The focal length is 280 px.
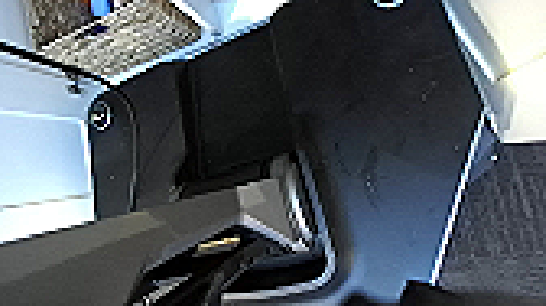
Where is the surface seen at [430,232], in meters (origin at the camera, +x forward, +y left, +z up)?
(0.339, -0.199, -0.093)

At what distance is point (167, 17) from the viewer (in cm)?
58.0

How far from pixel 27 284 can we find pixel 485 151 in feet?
1.415

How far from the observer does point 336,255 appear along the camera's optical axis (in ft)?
1.220

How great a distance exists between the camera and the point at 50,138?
63.2 centimetres

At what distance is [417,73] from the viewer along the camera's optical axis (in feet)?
1.214

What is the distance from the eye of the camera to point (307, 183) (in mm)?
363

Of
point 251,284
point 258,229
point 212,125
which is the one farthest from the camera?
point 212,125

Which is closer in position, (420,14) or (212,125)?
(420,14)

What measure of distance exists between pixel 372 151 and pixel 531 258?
1.414 feet

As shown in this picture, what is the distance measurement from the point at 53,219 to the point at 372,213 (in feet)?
2.080

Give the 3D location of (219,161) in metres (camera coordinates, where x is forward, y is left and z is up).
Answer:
(0.486, 0.078, -0.009)

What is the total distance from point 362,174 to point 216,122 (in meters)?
0.266

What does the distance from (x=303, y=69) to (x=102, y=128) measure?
0.405 metres

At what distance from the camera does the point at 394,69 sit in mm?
380

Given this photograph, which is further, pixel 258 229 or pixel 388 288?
pixel 388 288

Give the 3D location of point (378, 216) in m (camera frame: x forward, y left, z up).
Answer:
(0.362, -0.145, -0.078)

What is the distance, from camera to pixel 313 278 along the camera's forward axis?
0.363 meters

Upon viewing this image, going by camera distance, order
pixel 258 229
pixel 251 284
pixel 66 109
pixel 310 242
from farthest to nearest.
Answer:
pixel 66 109, pixel 251 284, pixel 310 242, pixel 258 229

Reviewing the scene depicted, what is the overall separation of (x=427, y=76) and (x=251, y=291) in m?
0.368

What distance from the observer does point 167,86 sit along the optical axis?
20.43 inches

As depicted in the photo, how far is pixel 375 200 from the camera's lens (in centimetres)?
36.7

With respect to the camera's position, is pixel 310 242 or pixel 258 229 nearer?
pixel 258 229
